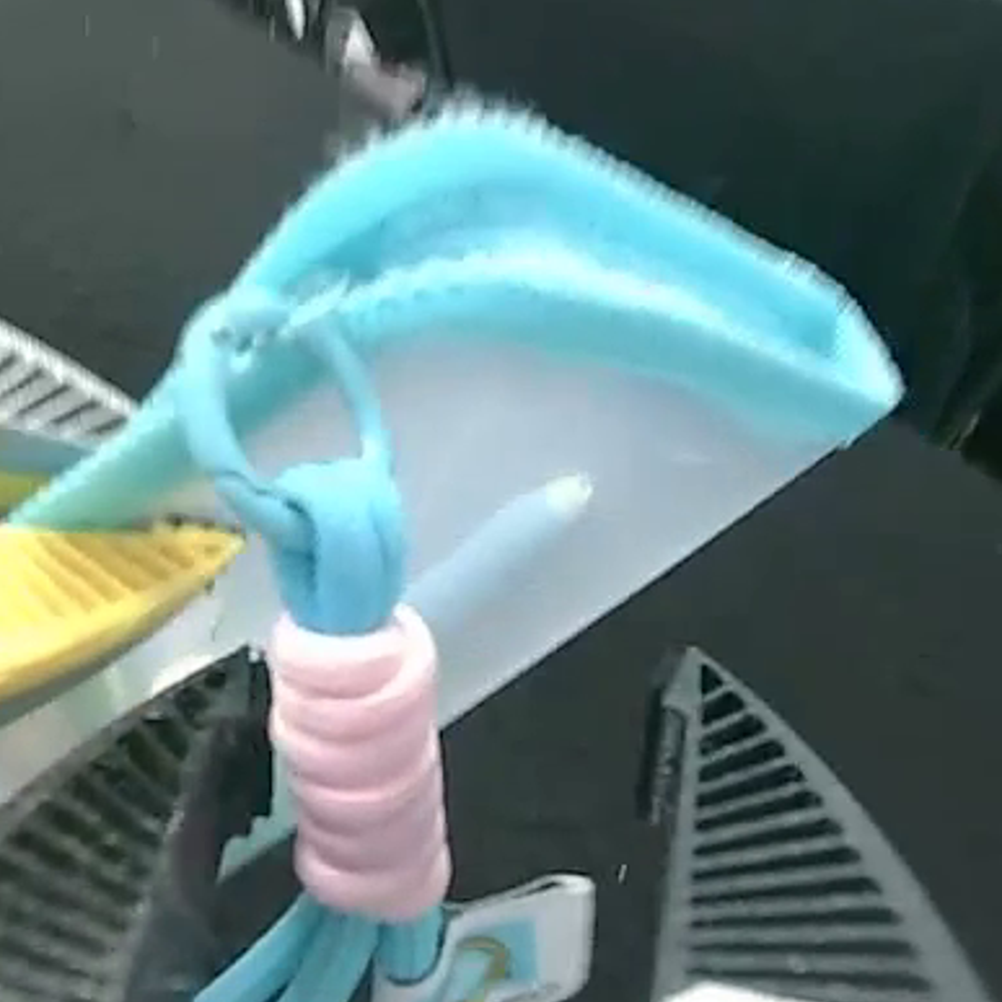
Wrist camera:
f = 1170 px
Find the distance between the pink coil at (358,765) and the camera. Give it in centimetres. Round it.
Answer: 12 cm
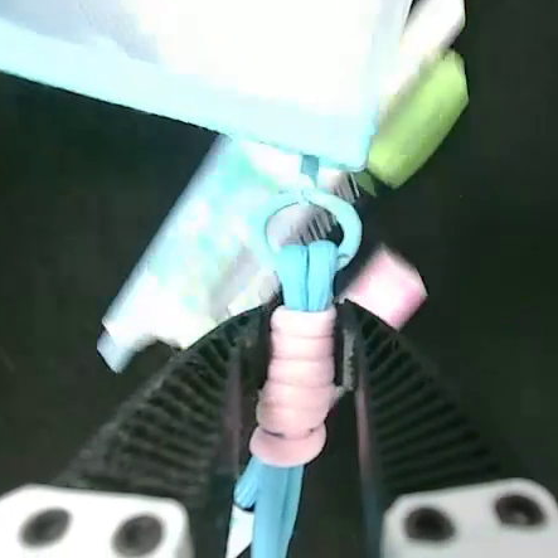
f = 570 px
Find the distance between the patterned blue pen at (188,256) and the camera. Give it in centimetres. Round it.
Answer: 18 cm
